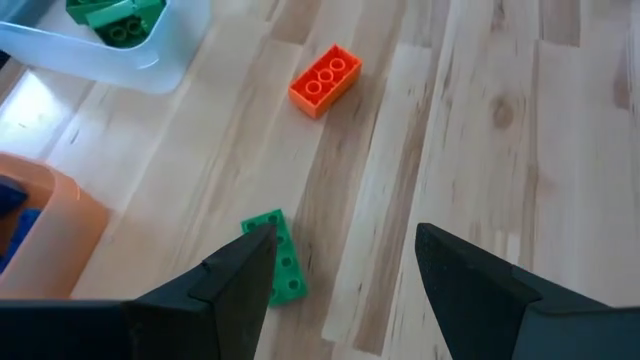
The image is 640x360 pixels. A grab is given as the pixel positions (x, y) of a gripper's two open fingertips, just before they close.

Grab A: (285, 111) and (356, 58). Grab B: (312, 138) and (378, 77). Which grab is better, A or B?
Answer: A

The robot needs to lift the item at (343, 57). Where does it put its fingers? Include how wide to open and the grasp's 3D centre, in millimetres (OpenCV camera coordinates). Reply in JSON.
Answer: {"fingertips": [[299, 65], [353, 109]], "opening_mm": 68, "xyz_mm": [3, -87, 294]}

